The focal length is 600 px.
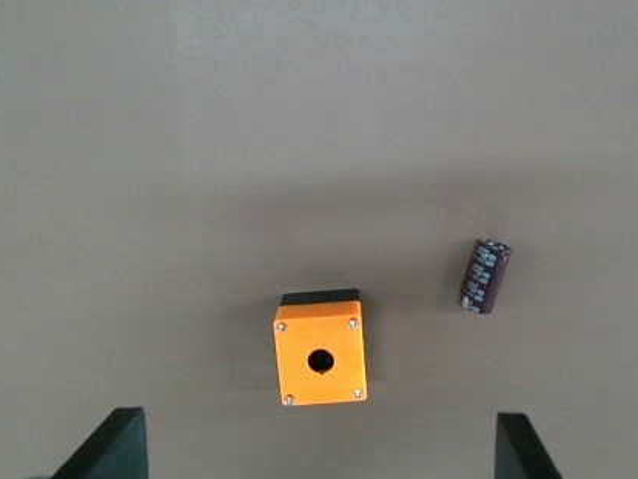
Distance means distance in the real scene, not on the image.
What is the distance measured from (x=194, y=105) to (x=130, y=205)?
0.106 m

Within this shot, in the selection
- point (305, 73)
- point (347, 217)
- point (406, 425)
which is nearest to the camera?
point (305, 73)

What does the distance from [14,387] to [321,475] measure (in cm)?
30.2

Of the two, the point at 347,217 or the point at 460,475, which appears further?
the point at 460,475

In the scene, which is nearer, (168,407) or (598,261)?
(598,261)

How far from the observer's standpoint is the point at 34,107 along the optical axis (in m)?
0.514

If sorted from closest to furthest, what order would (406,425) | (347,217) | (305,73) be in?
(305,73), (347,217), (406,425)

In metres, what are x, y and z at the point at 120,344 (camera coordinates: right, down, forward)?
(-0.181, 0.096, 0.570)

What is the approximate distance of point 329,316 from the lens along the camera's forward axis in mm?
490

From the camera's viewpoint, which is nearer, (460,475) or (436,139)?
(436,139)

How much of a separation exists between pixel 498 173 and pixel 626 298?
0.173 meters

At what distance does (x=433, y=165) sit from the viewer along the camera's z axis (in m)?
0.511

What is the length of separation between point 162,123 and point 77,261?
148mm

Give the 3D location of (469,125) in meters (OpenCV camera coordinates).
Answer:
(0.129, -0.098, 0.500)

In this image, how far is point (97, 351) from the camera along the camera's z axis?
573mm

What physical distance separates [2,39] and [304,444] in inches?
17.64

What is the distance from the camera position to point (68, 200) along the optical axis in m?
0.535

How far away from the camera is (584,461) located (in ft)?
1.911

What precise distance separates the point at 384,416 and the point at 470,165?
0.833 ft

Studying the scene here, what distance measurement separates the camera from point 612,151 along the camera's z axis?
500mm

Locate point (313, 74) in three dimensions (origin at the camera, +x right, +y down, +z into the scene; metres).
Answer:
(-0.004, -0.138, 0.495)

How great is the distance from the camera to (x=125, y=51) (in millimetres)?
498

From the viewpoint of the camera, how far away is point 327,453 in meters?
0.592
